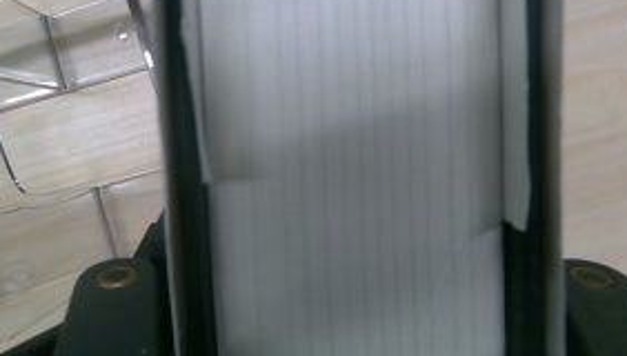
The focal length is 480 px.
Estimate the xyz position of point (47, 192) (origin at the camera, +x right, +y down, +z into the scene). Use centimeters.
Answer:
(-14.6, 0.8, 25.5)

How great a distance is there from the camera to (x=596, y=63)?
269 millimetres

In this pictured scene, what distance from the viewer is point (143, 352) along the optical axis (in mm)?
61

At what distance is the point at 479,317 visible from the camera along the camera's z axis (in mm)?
65

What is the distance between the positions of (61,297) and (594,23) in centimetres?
32.7

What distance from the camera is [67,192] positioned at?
0.839 ft

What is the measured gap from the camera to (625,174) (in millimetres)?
276

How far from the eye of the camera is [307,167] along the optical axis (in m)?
0.060

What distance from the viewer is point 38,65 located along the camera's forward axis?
0.816 ft

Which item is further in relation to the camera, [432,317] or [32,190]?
[32,190]

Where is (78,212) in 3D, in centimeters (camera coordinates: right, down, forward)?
(-13.0, 1.9, 25.7)

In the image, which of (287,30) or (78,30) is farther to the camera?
(78,30)

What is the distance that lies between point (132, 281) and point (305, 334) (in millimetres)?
31

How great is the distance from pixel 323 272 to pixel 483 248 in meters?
0.021

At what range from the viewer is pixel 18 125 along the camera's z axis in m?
0.251

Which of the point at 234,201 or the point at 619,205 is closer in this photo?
the point at 234,201

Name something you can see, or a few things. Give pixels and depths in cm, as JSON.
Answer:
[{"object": "white block", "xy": [350, 145], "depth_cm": 6.0}]
